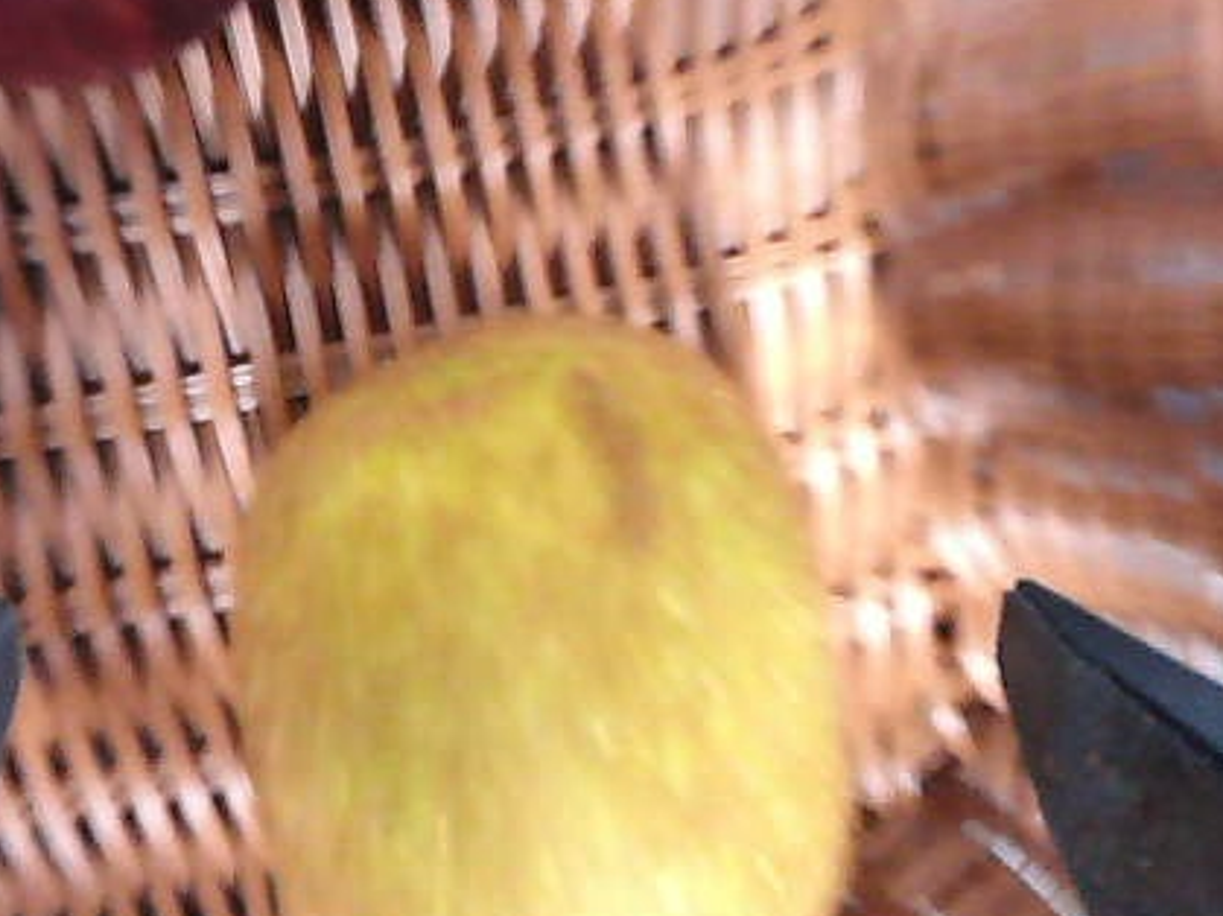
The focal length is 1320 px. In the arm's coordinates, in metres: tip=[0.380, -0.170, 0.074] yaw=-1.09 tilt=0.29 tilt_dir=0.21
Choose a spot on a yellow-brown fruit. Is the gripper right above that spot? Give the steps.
Yellow-brown fruit: at (535, 672)
Going straight down, the gripper lands at: (526, 625)
Gap right in the image ≈ -0.001 m
Gap up in the image ≈ 0.000 m
Image right, in the arm's axes = (cos(yaw), sin(yaw)) = (cos(-1.09), sin(-1.09)) = (0.462, -0.887)
Image up, in the arm's axes = (-sin(yaw), cos(yaw)) = (0.887, 0.462)
Move = gap right · image right + gap up · image up = -0.001 · (0.462, -0.887) + 0.000 · (0.887, 0.462) = (0.000, 0.001) m
Target = tip + move = (0.380, -0.170) + (0.000, 0.001) = (0.380, -0.169) m
Distance to move = √(0.000² + 0.001²) = 0.001 m
Lined up (within 0.02 m)? 0.001 < 0.02, so yes
